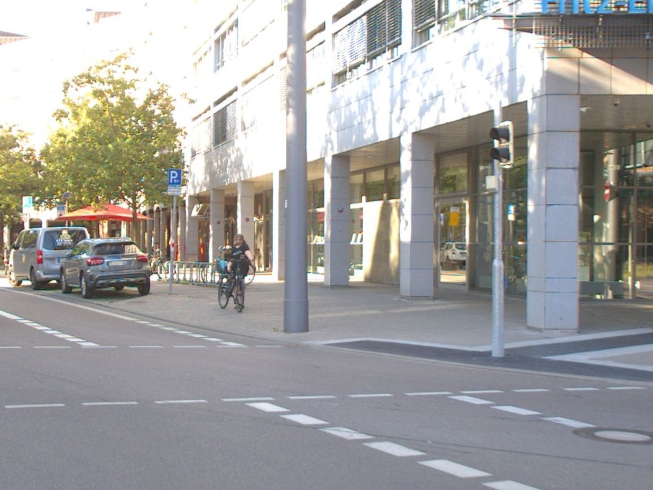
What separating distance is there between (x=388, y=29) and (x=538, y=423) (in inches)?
705

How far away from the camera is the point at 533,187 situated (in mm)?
17472

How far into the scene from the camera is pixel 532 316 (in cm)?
1694

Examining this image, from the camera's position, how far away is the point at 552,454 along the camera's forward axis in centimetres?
632

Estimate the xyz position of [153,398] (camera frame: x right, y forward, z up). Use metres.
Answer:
(-1.42, 7.97, -1.21)

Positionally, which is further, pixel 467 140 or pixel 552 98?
pixel 467 140

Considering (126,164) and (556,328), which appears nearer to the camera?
(556,328)

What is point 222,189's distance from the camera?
5332 cm

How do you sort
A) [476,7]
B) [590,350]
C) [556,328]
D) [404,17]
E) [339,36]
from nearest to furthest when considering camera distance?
1. [590,350]
2. [556,328]
3. [476,7]
4. [404,17]
5. [339,36]

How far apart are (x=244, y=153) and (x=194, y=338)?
26.3 m

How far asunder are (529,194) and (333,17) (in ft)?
41.1

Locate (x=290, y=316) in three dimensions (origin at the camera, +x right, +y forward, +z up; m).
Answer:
(-0.63, 17.12, -1.20)

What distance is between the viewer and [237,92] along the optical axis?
131 ft

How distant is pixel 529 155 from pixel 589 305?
9.64ft

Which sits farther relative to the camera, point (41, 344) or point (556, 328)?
point (556, 328)

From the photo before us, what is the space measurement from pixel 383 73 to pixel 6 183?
35.1 m

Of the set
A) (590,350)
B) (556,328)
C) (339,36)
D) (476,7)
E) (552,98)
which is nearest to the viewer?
(590,350)

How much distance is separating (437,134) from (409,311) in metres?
9.89

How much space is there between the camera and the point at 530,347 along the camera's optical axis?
1349 centimetres

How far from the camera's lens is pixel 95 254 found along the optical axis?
994 inches

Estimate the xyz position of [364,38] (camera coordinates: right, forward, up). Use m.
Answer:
(0.99, 25.97, 5.20)

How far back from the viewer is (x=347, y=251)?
35.4 meters

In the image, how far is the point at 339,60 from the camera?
28290 mm
